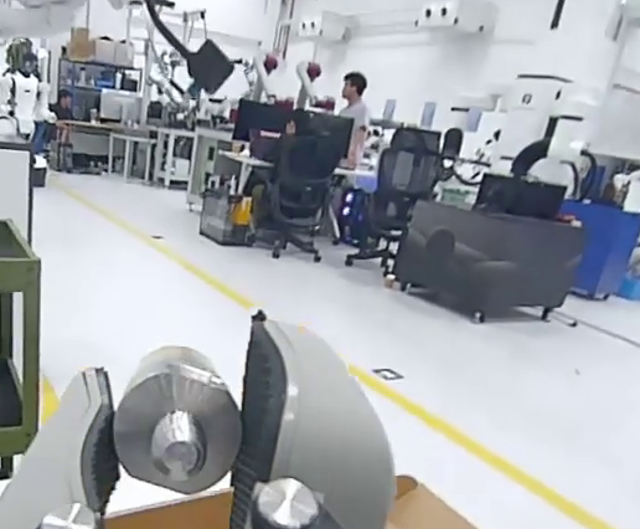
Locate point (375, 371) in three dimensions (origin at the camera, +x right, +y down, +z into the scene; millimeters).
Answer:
(227, 458, 2595)

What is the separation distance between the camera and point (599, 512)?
1836 mm

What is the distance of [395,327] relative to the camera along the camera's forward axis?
3201 mm

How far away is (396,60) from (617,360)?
434.8cm

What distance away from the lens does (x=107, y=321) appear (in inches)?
102.24

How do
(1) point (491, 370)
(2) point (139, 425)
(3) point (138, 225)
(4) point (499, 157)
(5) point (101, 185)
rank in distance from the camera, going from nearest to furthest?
(2) point (139, 425), (1) point (491, 370), (4) point (499, 157), (3) point (138, 225), (5) point (101, 185)

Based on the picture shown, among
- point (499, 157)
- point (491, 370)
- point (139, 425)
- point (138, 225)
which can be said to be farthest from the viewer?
point (138, 225)

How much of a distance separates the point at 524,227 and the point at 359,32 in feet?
13.210

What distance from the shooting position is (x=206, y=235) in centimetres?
446.9

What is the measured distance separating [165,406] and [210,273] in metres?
3.489

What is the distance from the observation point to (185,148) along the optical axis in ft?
18.879

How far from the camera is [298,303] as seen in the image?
3.331 metres

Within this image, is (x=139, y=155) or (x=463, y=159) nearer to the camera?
(x=463, y=159)

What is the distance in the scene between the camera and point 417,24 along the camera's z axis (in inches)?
260.28

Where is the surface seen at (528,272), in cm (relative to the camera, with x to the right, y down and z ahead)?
(116.8, 5.7, 367.3)

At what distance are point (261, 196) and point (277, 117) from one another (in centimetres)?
53.5

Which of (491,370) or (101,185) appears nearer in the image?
(491,370)

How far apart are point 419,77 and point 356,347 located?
4449mm

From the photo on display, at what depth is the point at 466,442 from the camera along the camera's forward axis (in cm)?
211.1

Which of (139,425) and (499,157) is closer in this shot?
(139,425)

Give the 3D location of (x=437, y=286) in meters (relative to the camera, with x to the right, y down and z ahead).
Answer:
(0.686, 0.138, 3.805)

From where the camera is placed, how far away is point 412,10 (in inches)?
264.03

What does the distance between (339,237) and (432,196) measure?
87.6 centimetres
